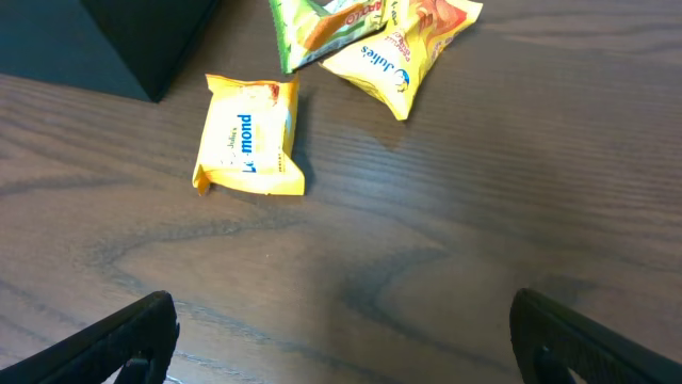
Along the hand's own axes, what displacement gets it to the cracker packet at pixel (318, 28)? Use a full sentence.

The fingertips will meet the cracker packet at pixel (318, 28) after a gripper-frame move of 1.4cm left, 7.4cm up and 17.9cm forward.

